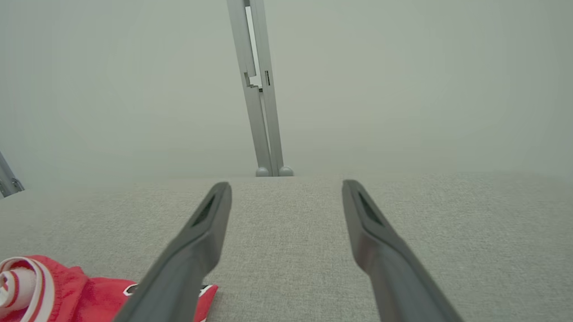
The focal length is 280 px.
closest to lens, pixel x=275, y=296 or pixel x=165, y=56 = pixel x=275, y=296
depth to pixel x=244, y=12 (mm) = 630
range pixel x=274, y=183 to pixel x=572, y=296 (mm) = 348
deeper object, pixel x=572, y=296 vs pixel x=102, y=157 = pixel x=102, y=157
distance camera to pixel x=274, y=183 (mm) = 448
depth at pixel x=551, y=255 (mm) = 261
